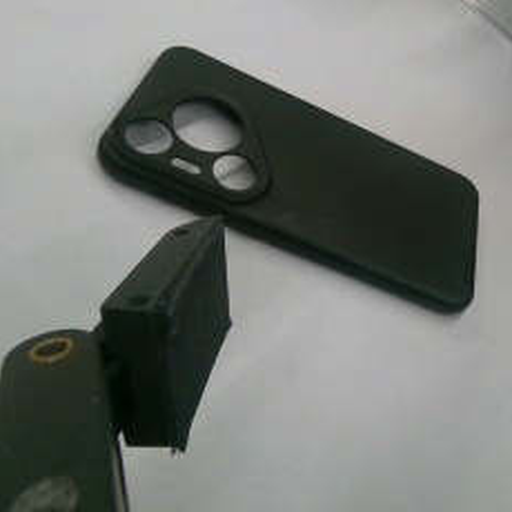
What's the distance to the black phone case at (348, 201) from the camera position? 20.9 centimeters
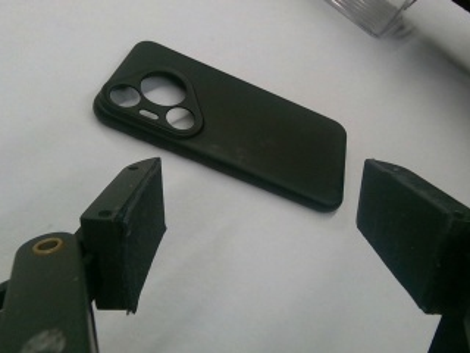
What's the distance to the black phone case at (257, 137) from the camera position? 20.8 centimeters
